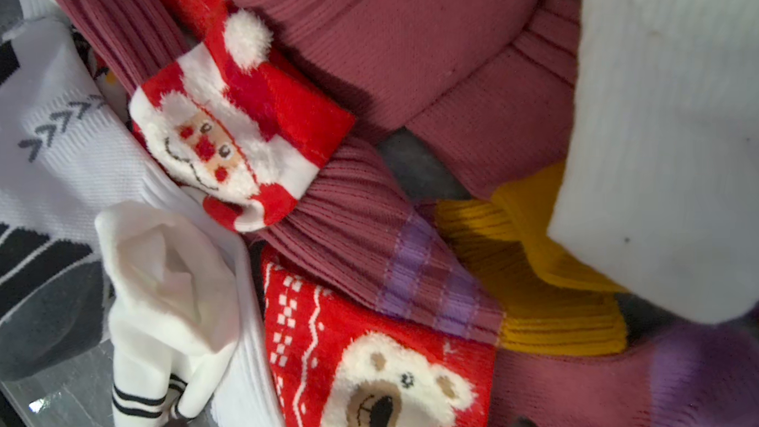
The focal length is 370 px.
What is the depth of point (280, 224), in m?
0.148
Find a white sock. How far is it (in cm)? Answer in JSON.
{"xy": [174, 312], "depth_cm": 14.2}
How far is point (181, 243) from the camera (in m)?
0.152
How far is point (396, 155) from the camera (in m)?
0.155
